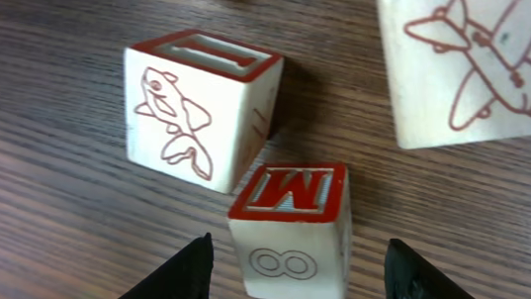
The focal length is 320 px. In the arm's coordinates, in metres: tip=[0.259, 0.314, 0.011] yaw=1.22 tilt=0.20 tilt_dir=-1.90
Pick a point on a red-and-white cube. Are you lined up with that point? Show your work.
Red-and-white cube: at (204, 77)
Spot straight below the gripper: (297, 253)
Gap right in the picture ~ -0.019 m
Gap up in the picture ~ 0.054 m
Picture right, in the arm's axes = (cos(yaw), sin(yaw)) = (cos(1.22), sin(1.22)) = (0.344, 0.939)
Picture up, in the arm's axes = (-sin(yaw), cos(yaw)) = (-0.939, 0.344)
Move = gap right * picture right + gap up * picture up = -0.019 * (0.344, 0.939) + 0.054 * (-0.939, 0.344) = (-0.057, 0.001) m
Target = tip + move = (0.259, 0.314) + (-0.057, 0.001) = (0.202, 0.315) m
Distance to move = sqrt((-0.057)**2 + 0.001**2) = 0.057 m
Lined up (within 0.02 m)? 0.057 >= 0.02, so no
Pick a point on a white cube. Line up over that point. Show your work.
White cube: at (478, 23)
Spot straight below the gripper: (297, 253)
Gap right in the picture ~ 0.032 m
Gap up in the picture ~ 0.066 m
Picture right, in the arm's axes = (cos(yaw), sin(yaw)) = (cos(1.22), sin(1.22)) = (0.344, 0.939)
Picture up, in the arm's axes = (-sin(yaw), cos(yaw)) = (-0.939, 0.344)
Move = gap right * picture right + gap up * picture up = 0.032 * (0.344, 0.939) + 0.066 * (-0.939, 0.344) = (-0.051, 0.053) m
Target = tip + move = (0.259, 0.314) + (-0.051, 0.053) = (0.208, 0.367) m
Distance to move = sqrt((-0.051)**2 + 0.053**2) = 0.074 m
Lined up before the move (within 0.02 m)? 0.074 >= 0.02, so no
